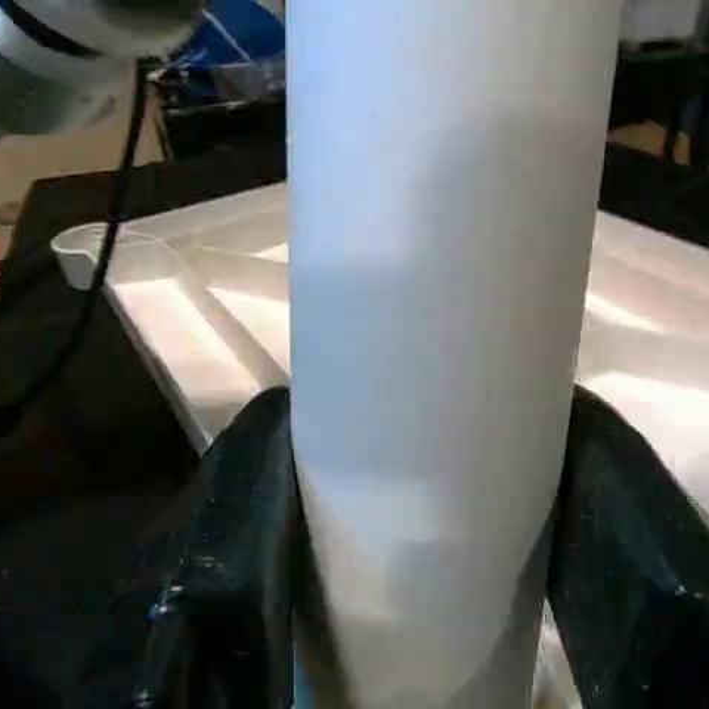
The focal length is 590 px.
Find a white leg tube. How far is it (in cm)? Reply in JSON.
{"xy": [448, 118], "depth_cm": 6.2}
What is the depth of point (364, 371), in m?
0.07
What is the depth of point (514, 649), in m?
0.09
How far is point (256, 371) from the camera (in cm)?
31.0
